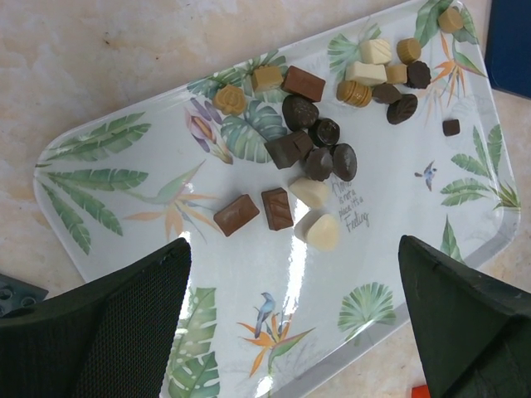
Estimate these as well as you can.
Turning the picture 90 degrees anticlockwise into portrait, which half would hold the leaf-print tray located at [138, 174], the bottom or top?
bottom
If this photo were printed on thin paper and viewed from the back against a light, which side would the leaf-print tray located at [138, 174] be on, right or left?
right
